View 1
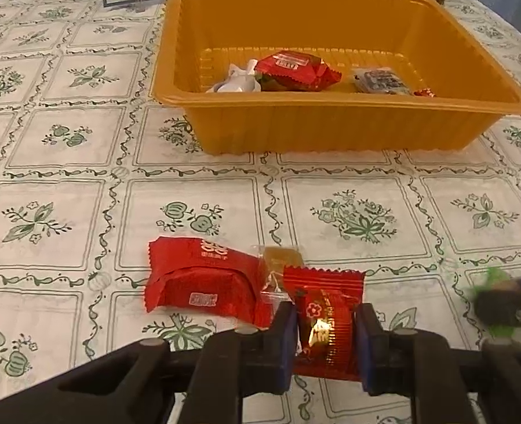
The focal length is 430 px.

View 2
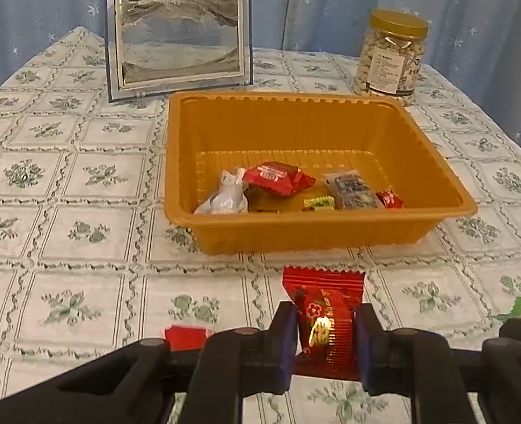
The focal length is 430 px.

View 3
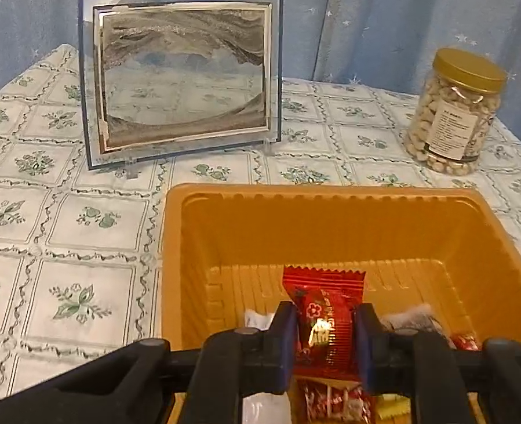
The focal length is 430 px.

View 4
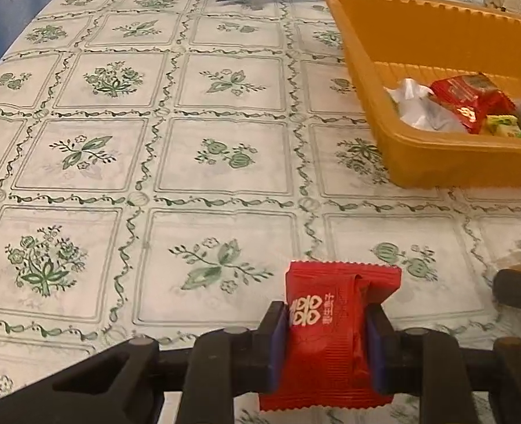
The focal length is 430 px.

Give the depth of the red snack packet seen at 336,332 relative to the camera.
135 mm
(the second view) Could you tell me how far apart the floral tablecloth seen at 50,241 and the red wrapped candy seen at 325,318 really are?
307 mm
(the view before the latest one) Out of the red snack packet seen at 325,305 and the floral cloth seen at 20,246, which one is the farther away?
The floral cloth
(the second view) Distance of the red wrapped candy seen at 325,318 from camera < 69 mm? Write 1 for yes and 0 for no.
0
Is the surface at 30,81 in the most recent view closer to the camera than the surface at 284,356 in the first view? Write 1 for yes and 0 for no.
0
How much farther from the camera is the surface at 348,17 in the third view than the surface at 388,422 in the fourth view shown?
464 mm
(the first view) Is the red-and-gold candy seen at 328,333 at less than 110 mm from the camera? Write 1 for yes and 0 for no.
0
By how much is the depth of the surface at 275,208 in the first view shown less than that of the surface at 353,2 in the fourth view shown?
68 mm
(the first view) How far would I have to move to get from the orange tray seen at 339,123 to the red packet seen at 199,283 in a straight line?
142 mm
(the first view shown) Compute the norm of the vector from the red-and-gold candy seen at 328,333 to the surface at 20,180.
235 mm
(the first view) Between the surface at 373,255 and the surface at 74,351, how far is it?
172 mm
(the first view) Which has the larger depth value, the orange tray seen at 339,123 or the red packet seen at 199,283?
The orange tray
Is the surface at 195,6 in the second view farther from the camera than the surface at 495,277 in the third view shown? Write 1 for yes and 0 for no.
1
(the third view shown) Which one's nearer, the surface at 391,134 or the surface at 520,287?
The surface at 520,287
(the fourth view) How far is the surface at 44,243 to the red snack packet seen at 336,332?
172 mm
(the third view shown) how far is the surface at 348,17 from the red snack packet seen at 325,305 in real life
603 mm
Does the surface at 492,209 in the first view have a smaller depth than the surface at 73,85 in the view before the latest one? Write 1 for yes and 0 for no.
1
